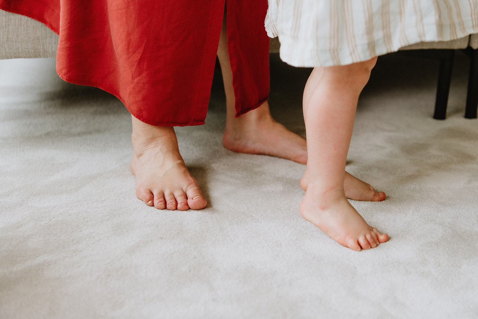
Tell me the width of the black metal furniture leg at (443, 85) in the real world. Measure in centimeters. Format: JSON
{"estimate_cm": 2.3}
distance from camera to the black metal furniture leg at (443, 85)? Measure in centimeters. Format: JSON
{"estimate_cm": 100.9}
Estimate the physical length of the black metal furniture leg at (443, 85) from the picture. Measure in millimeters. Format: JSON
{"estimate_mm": 140}
